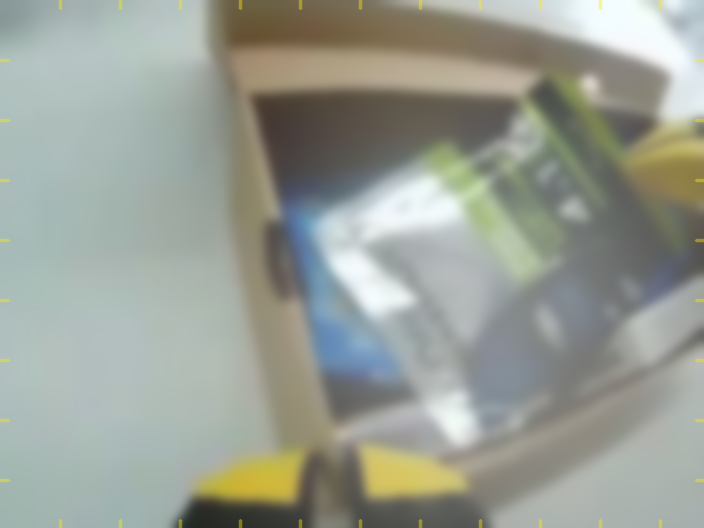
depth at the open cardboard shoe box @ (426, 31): 13.2 inches.
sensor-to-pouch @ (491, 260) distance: 7.8 inches.
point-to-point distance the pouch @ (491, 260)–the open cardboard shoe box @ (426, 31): 9.1 inches.
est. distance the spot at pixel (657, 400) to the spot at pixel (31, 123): 18.2 inches.
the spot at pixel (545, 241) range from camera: 7.9 inches.
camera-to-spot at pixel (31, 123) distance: 9.5 inches.
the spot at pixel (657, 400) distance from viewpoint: 10.1 inches.
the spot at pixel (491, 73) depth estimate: 13.9 inches.
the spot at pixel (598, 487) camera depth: 8.6 inches.
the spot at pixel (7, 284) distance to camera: 7.5 inches.
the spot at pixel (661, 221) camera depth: 7.8 inches.
